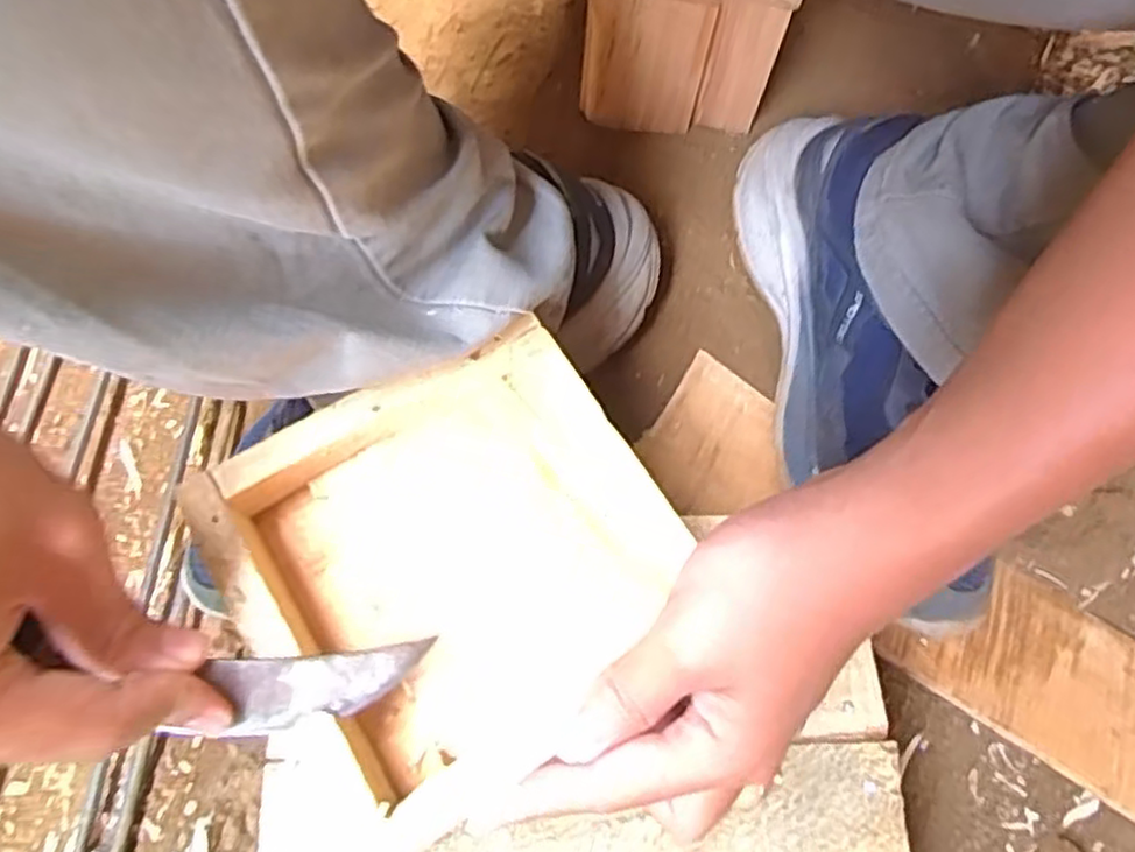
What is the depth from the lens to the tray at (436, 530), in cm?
30.6
